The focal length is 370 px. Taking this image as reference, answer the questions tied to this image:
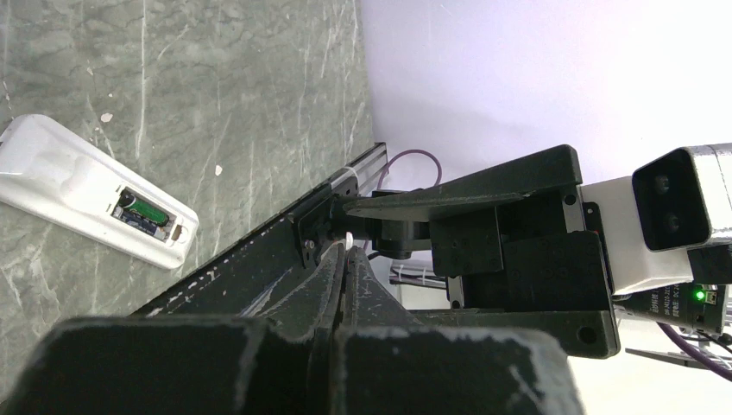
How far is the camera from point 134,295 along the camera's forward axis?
0.27m

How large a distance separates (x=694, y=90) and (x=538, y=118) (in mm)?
225

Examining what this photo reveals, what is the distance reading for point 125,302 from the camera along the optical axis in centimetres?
26.0

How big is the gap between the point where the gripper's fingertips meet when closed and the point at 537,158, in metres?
0.12

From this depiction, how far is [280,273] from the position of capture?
435mm

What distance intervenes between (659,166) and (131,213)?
0.30m

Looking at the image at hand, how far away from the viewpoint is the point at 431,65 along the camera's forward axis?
69.5 centimetres

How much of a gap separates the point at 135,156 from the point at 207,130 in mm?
74

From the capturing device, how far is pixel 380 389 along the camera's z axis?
3.1cm

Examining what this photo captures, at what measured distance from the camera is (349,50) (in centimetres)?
60.3

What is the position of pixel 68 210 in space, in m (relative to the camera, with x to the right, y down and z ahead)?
(-0.166, 0.000, 0.207)

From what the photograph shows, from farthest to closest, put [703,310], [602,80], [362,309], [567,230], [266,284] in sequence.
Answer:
[602,80], [266,284], [703,310], [567,230], [362,309]

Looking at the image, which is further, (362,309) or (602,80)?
(602,80)

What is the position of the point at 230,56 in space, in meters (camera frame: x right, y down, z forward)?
(-0.127, -0.144, 0.348)

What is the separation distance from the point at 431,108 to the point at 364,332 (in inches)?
28.96

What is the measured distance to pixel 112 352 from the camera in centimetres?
3.3

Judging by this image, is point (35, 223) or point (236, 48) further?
point (236, 48)

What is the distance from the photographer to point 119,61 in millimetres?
249

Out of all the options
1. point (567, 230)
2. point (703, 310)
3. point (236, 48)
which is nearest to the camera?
point (567, 230)

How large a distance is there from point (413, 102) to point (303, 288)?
2.252 feet

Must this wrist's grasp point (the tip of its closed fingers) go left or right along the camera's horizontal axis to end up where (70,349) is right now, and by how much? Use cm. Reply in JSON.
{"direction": "left", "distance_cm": 2.0}

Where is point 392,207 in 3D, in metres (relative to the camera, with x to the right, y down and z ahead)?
(0.015, -0.001, 0.199)

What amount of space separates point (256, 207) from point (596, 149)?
0.60 m

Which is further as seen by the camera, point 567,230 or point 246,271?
point 246,271

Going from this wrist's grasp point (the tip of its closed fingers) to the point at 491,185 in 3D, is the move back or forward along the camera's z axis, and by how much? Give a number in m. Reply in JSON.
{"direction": "forward", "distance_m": 0.051}

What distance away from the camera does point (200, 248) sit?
32.3 centimetres

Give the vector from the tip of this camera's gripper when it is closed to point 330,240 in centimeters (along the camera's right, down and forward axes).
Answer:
(-4.4, 2.7, 38.6)
